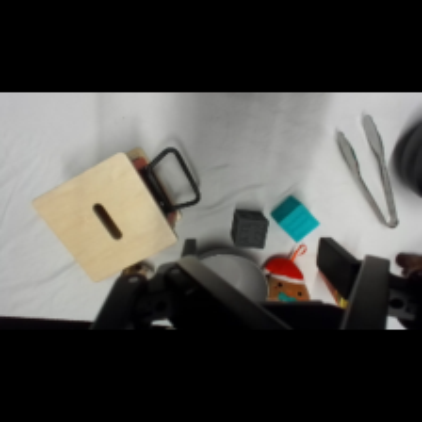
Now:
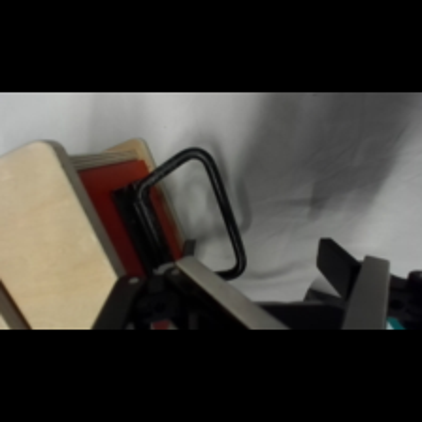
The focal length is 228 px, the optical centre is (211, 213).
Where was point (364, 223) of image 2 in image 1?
[250, 171]
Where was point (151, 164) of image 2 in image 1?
[147, 159]
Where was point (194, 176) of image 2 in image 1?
[169, 161]
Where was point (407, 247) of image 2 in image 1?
[271, 179]
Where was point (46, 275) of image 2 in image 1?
[124, 202]
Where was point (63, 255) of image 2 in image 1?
[131, 192]
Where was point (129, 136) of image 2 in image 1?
[133, 146]
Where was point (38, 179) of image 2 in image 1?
[120, 165]
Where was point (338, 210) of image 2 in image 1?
[238, 167]
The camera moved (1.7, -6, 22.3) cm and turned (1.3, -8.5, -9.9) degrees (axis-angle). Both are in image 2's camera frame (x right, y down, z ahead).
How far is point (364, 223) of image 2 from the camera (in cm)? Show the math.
Same point in image 1: (250, 171)
Lens distortion: small
With the camera's turn undone = (250, 171) rotated by (-1.3, 8.5, 9.9) degrees = (292, 185)
Disparity in x = 292 - 364 = -72 px
Pixels from centre = 292 - 211 = 81 px
Depth = (focal length × move right - pixels from centre × move ahead) / disparity = (228 × 1.7 - 81 × 22.3) / (-72) = (387.6 - 1806.3) / (-72) = -1418.7 / (-72) = 19.7 cm
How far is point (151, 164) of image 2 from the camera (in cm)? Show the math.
Same point in image 1: (147, 159)
Lens distortion: small
With the camera's turn undone = (147, 159) rotated by (-1.3, 8.5, 9.9) degrees = (192, 159)
Disparity in x = 192 - 151 = 41 px
Pixels from centre = 192 - 211 = -19 px
Depth = (focal length × move right - pixels from centre × move ahead) / disparity = (228 × 1.7 - (-19) × 22.3) / 41 = (387.6 - (-423.7)) / 41 = 811.3 / 41 = 19.8 cm
